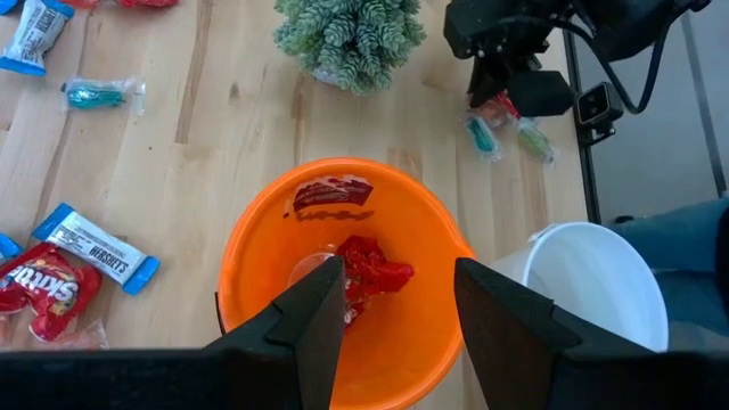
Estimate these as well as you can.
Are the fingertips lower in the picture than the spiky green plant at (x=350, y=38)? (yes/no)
yes
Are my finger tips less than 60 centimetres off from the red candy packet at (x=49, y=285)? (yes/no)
yes
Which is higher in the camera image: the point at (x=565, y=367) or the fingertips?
the fingertips
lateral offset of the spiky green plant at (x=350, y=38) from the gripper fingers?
2.6 centimetres to the left
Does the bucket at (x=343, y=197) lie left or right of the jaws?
left
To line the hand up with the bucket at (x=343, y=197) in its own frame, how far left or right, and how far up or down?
3.0 centimetres to the left, 3.6 centimetres down
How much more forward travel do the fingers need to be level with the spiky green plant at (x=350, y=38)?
approximately 25.4 centimetres
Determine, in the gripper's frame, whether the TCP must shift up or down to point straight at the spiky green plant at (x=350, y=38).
up
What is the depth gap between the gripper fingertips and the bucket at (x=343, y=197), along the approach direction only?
approximately 18.2 centimetres
